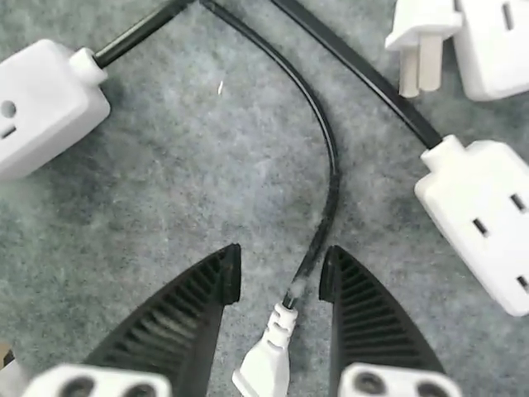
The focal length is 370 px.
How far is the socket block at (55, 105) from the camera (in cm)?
12.7
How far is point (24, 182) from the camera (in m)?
0.15
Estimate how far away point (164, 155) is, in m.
0.14
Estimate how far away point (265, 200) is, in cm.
13.8
